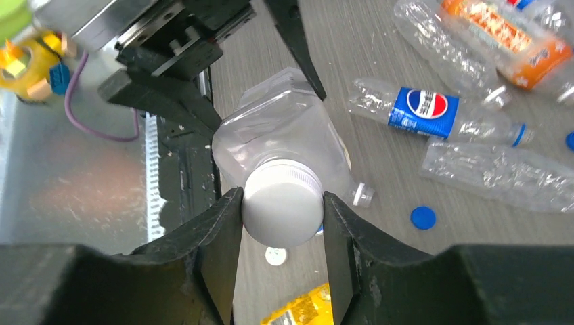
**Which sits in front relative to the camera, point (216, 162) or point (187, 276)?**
Point (187, 276)

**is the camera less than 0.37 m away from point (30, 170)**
Nope

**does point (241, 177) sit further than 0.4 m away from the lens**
Nope

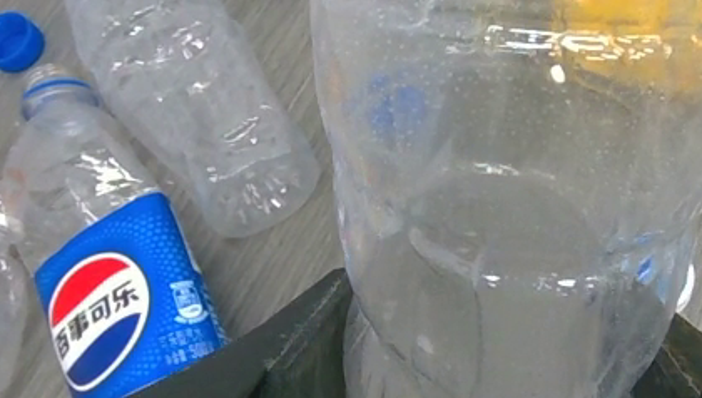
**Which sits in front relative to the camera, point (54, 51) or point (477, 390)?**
Point (477, 390)

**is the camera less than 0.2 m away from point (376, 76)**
Yep

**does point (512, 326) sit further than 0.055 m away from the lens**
Yep

